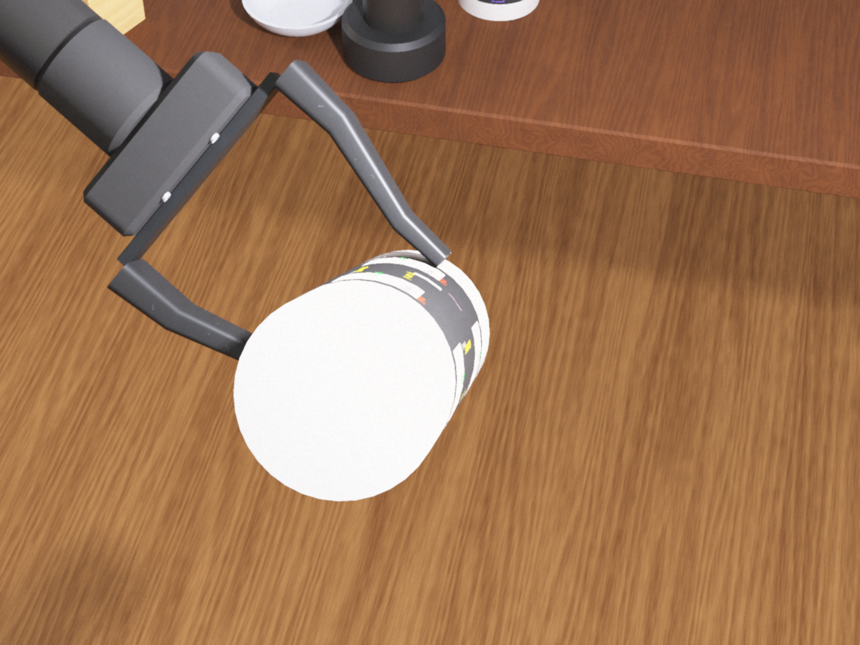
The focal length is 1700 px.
How far does the camera sit from the bottle near (360, 375)? I need it in meters.
=> 0.61
Estimate depth: point (497, 37). I need it in meters.
=> 1.27
For this photo, is point (396, 64) or point (813, 632) closer to the camera?
=> point (396, 64)
